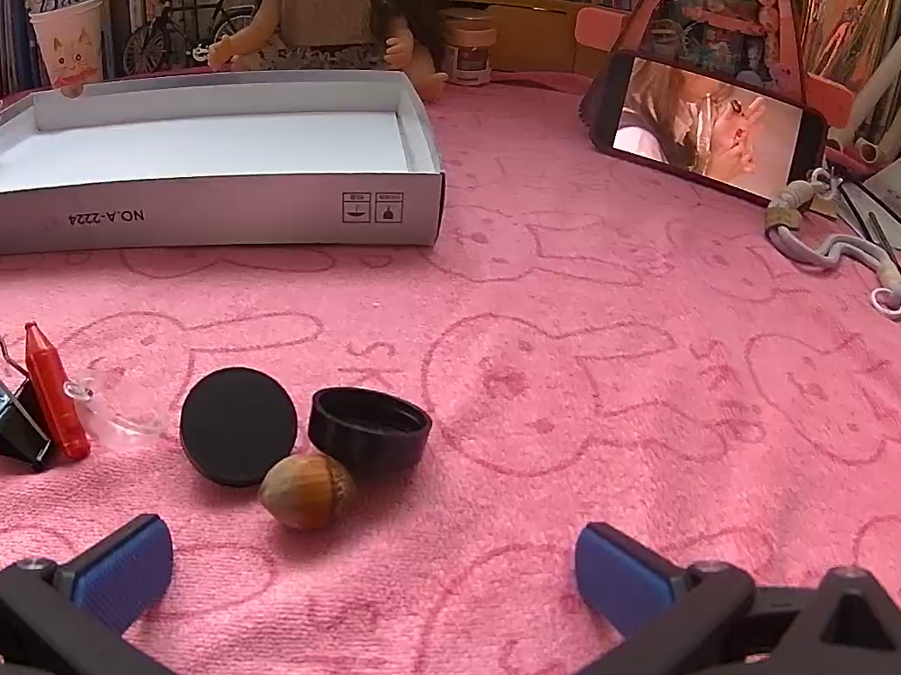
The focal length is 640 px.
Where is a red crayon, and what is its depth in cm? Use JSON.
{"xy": [42, 357], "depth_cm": 17.8}
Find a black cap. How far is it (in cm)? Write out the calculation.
Pixel: (237, 426)
Opposite edges: (194, 466), (278, 383)
Size in pixels = sqrt((278 - 194)**2 + (466 - 383)**2) = 118 px
Actual size ~ 3.3 cm
Depth = focal length * actual size / size in pixels = 640 * 3.3 / 118 = 17.9 cm
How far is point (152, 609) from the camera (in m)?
0.143
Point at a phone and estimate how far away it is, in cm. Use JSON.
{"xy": [721, 133], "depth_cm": 37.2}
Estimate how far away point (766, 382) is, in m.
0.217
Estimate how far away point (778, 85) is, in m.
0.354
